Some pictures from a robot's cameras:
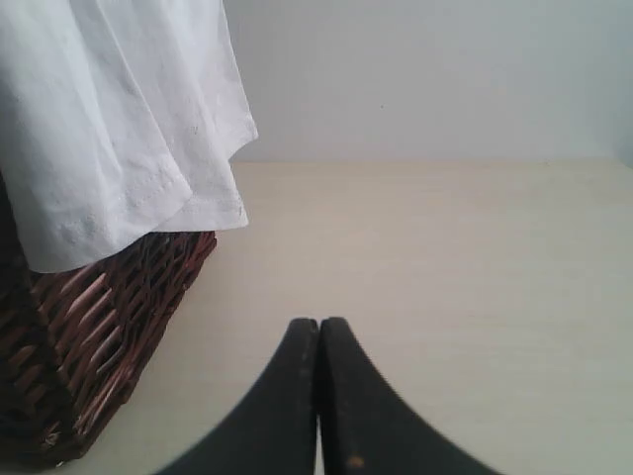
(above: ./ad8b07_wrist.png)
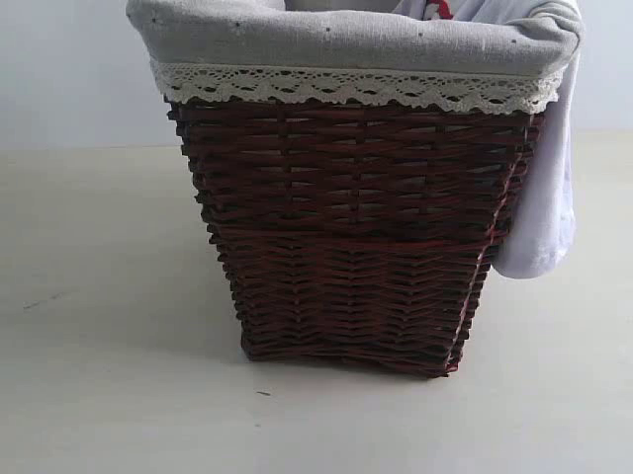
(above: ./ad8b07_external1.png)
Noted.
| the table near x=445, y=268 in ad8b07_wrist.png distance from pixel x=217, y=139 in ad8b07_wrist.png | 27.5 centimeters |
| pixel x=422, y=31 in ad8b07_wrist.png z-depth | 61.3 centimeters |
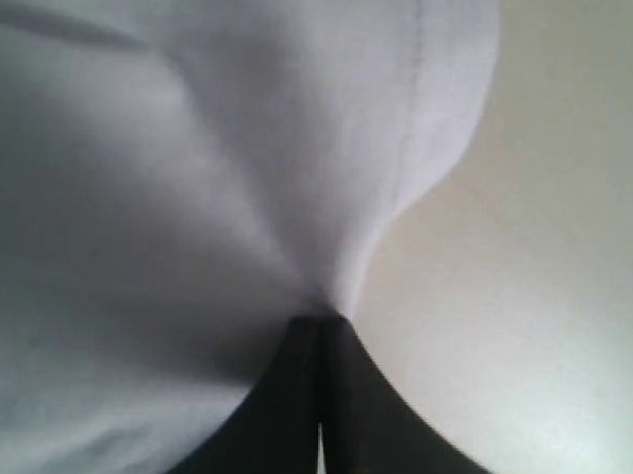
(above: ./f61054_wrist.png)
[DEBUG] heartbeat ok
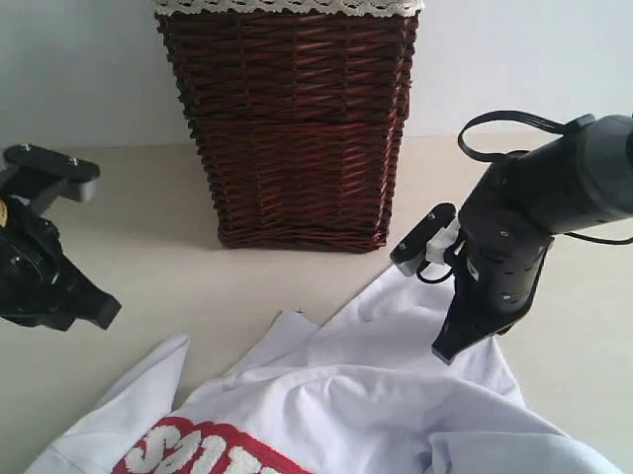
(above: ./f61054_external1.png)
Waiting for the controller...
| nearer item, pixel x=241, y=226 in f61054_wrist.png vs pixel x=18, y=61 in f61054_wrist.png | pixel x=18, y=61 in f61054_wrist.png |
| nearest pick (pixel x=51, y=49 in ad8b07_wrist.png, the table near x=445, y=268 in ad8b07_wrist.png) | pixel x=51, y=49 in ad8b07_wrist.png |
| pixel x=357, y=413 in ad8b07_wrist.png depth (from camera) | 7.6 centimeters |
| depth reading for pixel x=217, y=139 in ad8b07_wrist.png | 28.8 centimeters |
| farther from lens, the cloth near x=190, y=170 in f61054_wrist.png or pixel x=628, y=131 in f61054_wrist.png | pixel x=628, y=131 in f61054_wrist.png |
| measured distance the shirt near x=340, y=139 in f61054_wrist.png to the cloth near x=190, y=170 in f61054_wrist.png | 3.4 centimeters |
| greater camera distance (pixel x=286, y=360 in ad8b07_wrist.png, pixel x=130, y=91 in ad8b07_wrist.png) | pixel x=130, y=91 in ad8b07_wrist.png |
